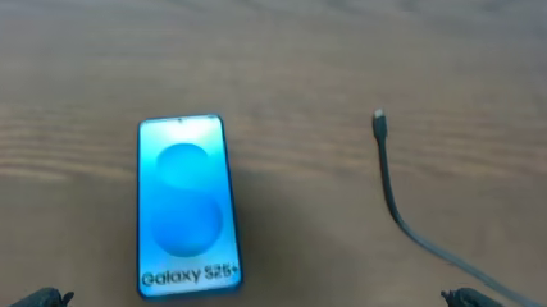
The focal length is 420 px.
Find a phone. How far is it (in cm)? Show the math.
Position in the image: (190, 264)
Edge pixels: (138, 210), (232, 200)
Size in pixels = sqrt((232 - 138)**2 + (210 - 200)**2) = 95 px
Actual size ~ 7.3 cm
Depth = focal length * actual size / size in pixels = 420 * 7.3 / 95 = 32.3 cm
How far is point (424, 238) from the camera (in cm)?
33.4
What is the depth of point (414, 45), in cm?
46.5
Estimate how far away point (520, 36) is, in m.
0.488
